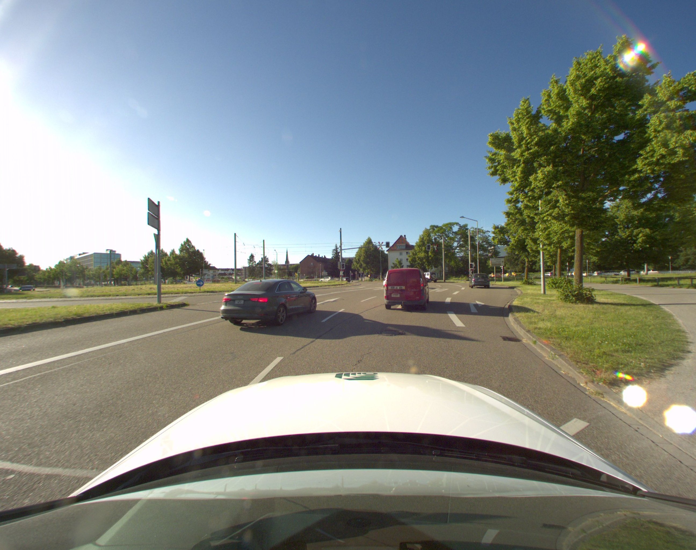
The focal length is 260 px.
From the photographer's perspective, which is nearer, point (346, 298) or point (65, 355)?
point (65, 355)

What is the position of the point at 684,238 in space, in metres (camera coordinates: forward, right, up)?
(17.64, 22.43, 2.34)

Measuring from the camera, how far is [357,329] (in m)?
7.37

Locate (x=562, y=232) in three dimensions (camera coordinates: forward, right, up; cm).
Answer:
(1290, 1040, 200)

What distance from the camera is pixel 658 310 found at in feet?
29.1

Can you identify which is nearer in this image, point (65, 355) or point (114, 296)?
point (65, 355)

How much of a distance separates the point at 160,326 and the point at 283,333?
168 inches

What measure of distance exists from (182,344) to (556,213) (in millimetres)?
12318

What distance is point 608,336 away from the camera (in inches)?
223

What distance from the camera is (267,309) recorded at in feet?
24.0

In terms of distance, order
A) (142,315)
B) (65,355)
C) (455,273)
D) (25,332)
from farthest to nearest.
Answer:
(455,273)
(142,315)
(25,332)
(65,355)

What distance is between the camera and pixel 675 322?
273 inches

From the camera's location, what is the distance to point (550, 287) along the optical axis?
19.8 m

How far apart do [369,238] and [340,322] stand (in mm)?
65917

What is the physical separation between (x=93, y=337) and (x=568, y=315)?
13567 mm

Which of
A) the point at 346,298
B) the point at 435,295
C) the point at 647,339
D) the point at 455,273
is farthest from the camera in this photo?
the point at 455,273

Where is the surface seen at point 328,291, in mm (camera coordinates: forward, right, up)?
(22785, -2131, -1523)

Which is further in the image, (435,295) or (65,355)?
(435,295)

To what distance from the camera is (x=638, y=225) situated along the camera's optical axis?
24.3m

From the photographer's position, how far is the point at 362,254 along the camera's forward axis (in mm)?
71215

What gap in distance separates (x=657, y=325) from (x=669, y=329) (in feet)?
1.59

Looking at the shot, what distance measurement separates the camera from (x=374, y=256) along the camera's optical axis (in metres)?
71.1

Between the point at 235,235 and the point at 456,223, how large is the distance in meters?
47.8
